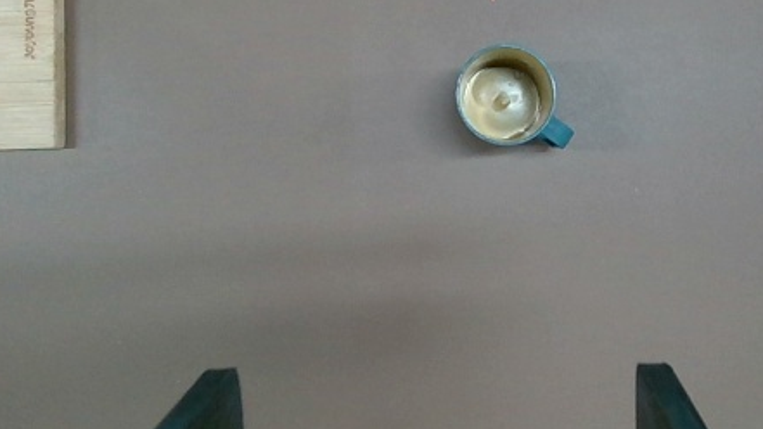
(1) Please report the left/right offset of the handle at (557,132) from the gripper.
Options: 8 cm left | 8 cm right
Solution: 8 cm right
(2) Looking down the gripper's axis, how far ahead of the tips is the handle at (557,132)?
Options: 68 cm | 18 cm | 29 cm | 44 cm
Solution: 44 cm
(3) To aim the TCP right at the handle at (557,132), is that up or down in the image?
Options: down | up
Solution: up
